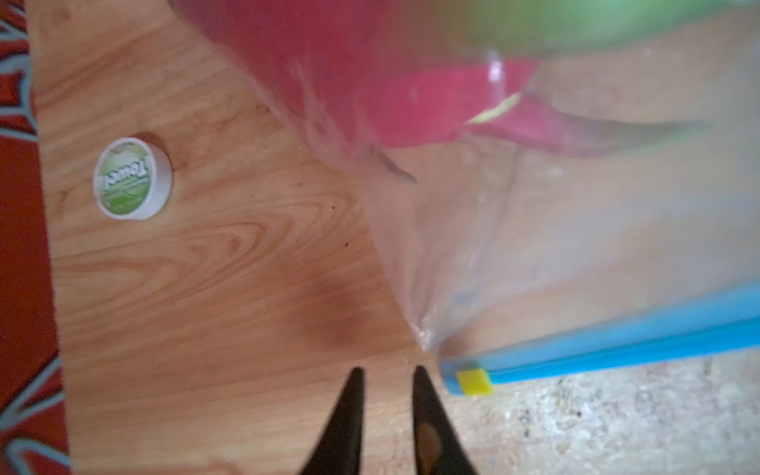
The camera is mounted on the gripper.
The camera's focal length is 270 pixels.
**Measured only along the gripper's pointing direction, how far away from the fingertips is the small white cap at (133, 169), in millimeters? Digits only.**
94

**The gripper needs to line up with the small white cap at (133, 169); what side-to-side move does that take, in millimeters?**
150 left

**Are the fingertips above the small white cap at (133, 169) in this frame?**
no

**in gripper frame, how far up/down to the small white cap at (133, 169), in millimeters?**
47 up

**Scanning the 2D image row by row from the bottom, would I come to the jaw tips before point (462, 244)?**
yes

